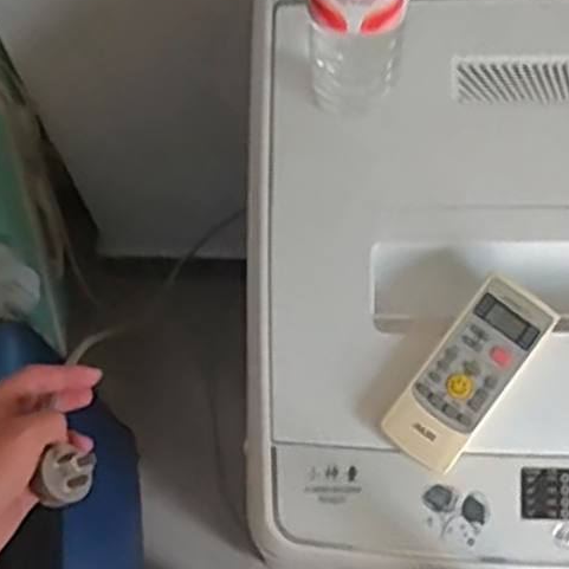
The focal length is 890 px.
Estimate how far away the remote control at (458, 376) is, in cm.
58.5
